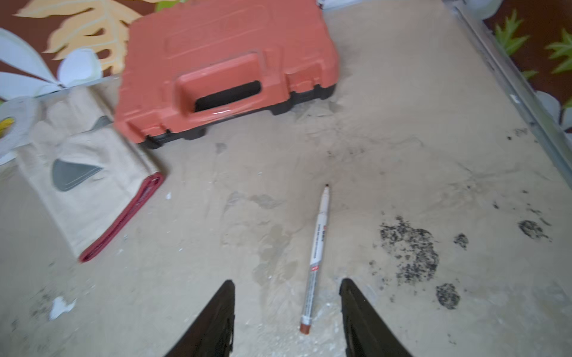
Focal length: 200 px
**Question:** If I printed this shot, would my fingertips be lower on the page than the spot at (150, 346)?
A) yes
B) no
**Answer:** B)

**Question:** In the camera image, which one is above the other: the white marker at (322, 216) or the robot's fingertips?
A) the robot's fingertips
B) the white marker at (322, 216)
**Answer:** B)

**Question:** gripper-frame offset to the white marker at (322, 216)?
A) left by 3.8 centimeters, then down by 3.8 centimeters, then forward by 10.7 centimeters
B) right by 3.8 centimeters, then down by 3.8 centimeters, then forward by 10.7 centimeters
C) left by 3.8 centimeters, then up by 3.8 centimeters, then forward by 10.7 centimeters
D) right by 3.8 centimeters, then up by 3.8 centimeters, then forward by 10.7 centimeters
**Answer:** B)

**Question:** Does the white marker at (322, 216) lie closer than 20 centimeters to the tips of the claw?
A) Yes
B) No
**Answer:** A)

